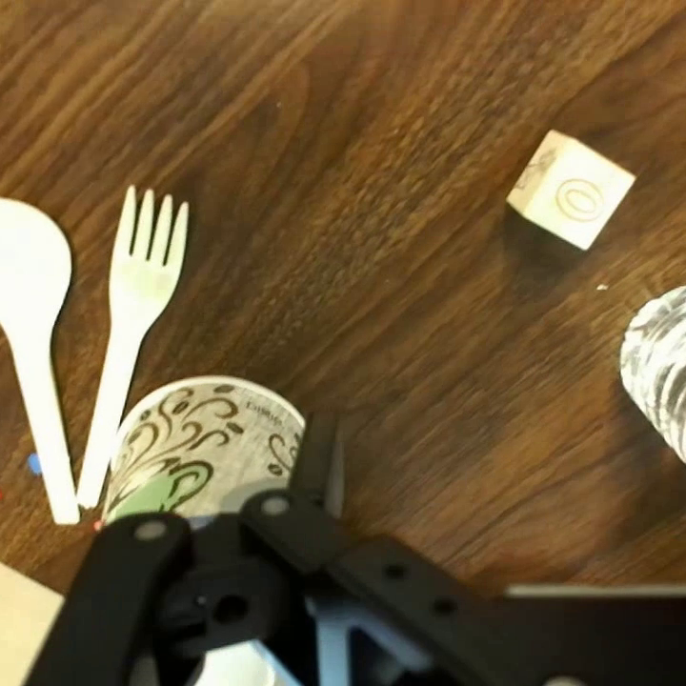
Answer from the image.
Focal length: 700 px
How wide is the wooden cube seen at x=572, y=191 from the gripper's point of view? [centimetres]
3.7cm.
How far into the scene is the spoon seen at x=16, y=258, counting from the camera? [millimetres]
257mm.
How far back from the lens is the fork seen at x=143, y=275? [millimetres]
269mm.
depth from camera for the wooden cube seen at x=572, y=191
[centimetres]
24.3cm.
